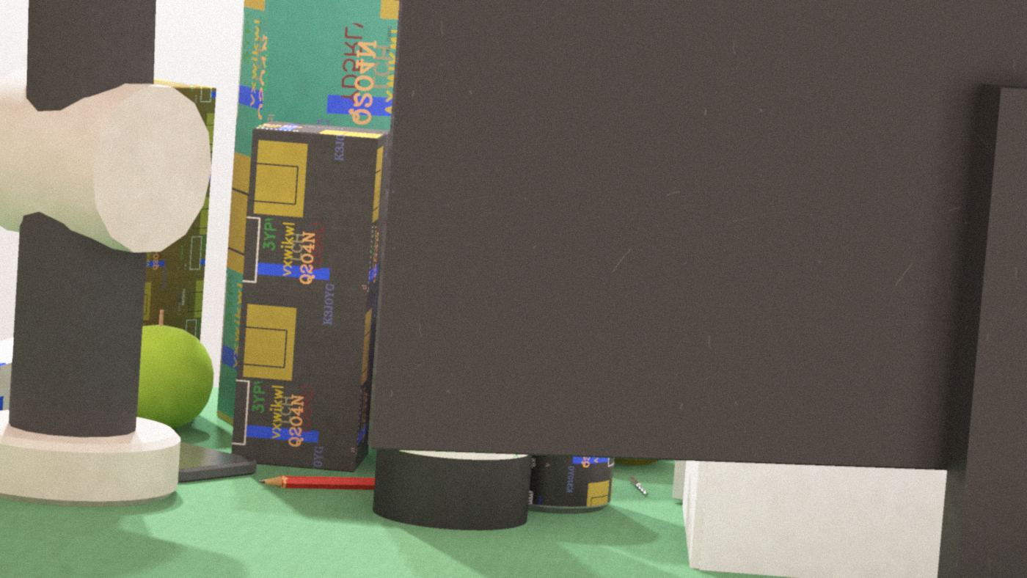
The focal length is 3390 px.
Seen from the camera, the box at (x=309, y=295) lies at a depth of 202 cm.
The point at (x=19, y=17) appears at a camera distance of 269 cm.
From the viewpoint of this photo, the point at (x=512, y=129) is 154 cm away.
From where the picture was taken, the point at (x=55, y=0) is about 185 cm away.
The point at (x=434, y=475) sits 188 cm from the camera.
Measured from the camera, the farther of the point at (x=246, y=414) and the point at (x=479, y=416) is the point at (x=246, y=414).
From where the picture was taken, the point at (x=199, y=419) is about 219 cm away.
